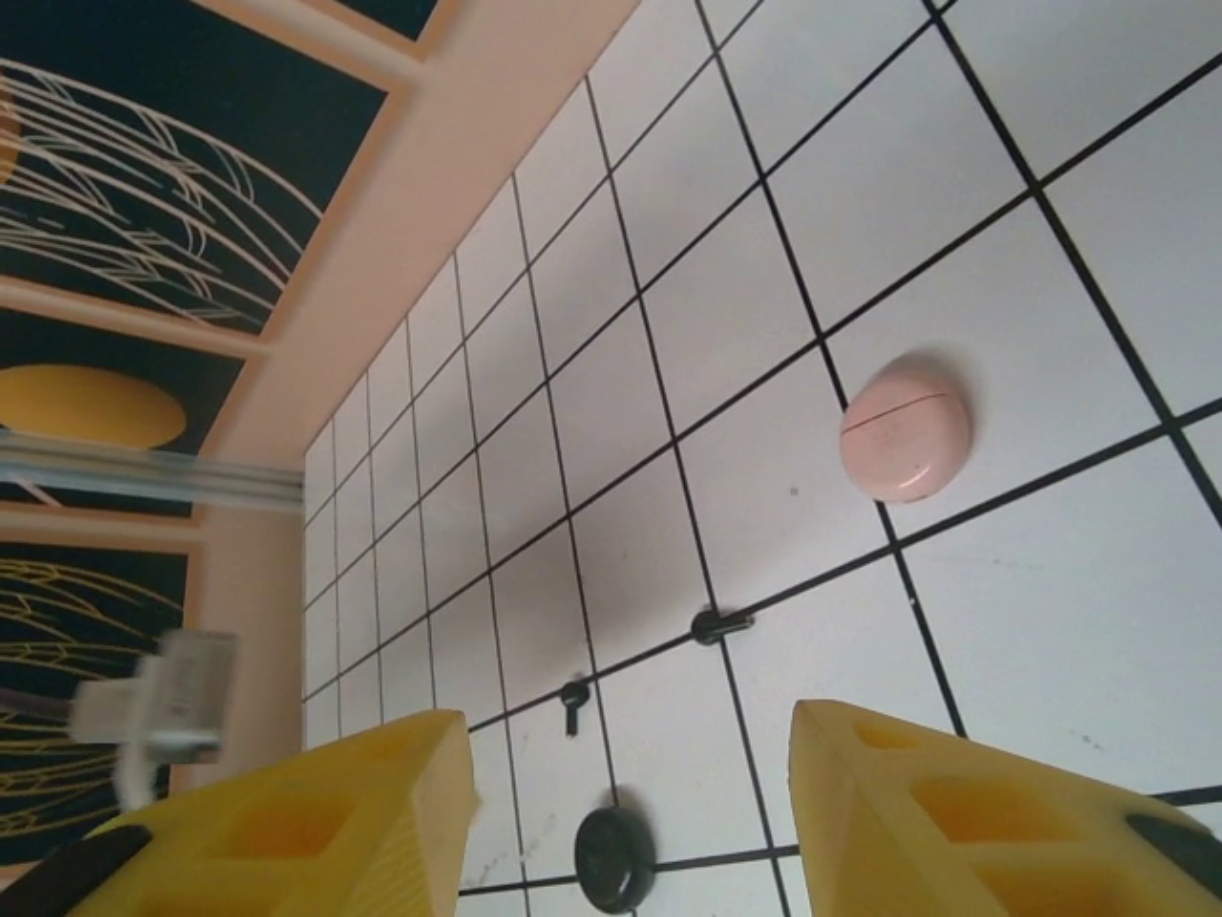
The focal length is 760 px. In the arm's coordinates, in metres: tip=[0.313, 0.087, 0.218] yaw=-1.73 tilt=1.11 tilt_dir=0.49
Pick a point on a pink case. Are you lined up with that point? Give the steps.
Pink case: at (905, 426)
Where the gripper would land if lowered vertically: (1188, 721)
Offset right in the picture ≈ -0.058 m
Offset up in the picture ≈ 0.104 m
Picture right, in the arm's axes = (cos(yaw), sin(yaw)) = (cos(-1.73), sin(-1.73)) = (-0.159, -0.987)
Picture up, in the arm's axes = (-sin(yaw), cos(yaw)) = (0.987, -0.159)
Move = offset right · picture right + offset up · picture up = -0.058 · (-0.159, -0.987) + 0.104 · (0.987, -0.159) = (0.112, 0.041) m
Target = tip + move = (0.313, 0.087) + (0.112, 0.041) = (0.425, 0.128) m
Length of the move = √(0.112² + 0.041²) = 0.119 m
Lined up (within 0.02 m)? 0.119 ≥ 0.02, so no
